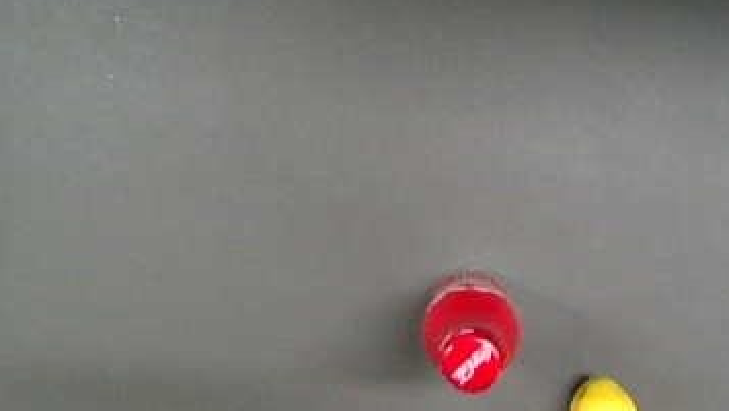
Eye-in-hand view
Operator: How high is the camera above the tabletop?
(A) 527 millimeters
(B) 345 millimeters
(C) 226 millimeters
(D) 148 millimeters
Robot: (A) 527 millimeters
